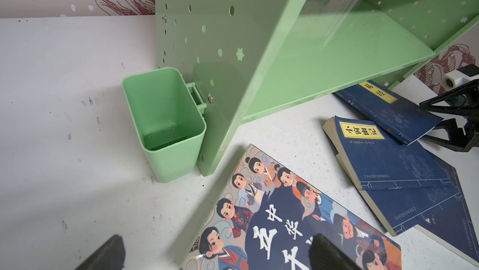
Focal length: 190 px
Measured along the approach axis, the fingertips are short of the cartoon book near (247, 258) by sixty-six millimetres.
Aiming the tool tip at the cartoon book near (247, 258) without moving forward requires thirty-four millimetres right and one hundred seventeen millimetres down.
